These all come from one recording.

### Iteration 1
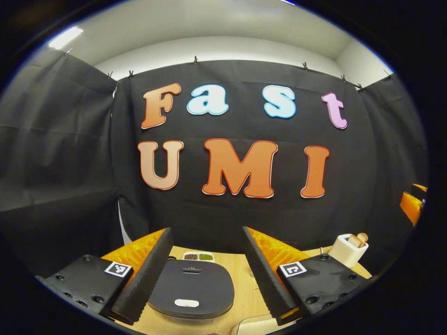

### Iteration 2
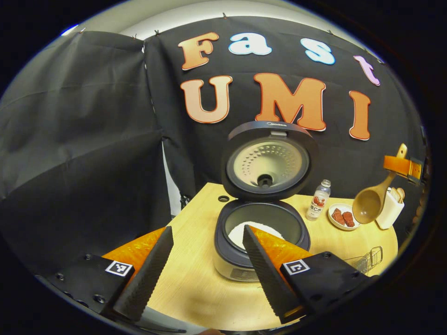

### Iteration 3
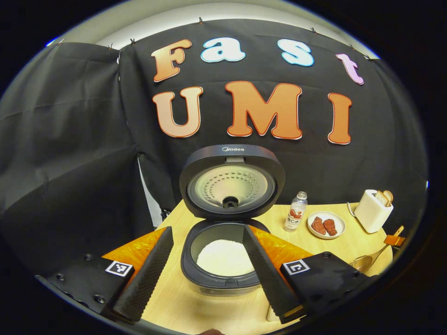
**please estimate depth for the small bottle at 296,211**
18.9 inches

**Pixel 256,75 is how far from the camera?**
22.0 inches

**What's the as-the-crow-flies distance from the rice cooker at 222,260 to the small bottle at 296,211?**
12.5 inches

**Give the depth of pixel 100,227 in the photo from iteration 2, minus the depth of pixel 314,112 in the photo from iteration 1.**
-6.2 inches

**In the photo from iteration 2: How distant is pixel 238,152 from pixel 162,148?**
33.4 inches

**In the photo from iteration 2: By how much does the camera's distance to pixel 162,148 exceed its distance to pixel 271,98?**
15.2 inches

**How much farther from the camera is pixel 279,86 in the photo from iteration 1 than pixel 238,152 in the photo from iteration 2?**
13.5 inches

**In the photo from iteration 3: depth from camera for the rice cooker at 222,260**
13.8 inches

